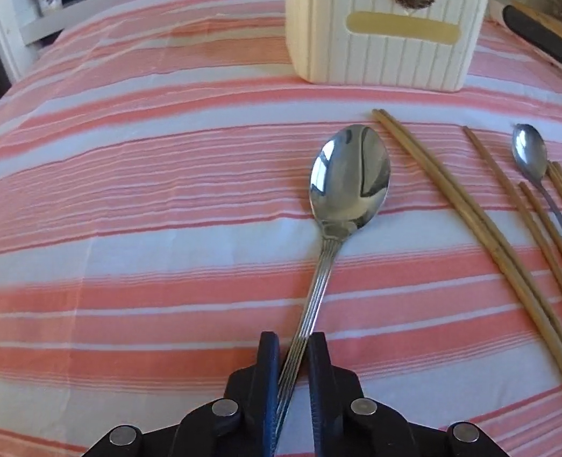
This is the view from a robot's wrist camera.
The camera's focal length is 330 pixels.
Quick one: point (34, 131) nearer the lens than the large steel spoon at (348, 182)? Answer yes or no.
no

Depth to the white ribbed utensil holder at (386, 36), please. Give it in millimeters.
About 214 millimeters.

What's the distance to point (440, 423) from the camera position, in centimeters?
It's about 9.9 centimeters away.

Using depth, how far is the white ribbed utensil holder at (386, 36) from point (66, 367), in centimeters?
Estimated: 28.9 centimeters.

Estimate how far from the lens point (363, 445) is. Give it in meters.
The camera is 0.061 meters from point (363, 445).

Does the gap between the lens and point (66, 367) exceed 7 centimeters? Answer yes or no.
yes

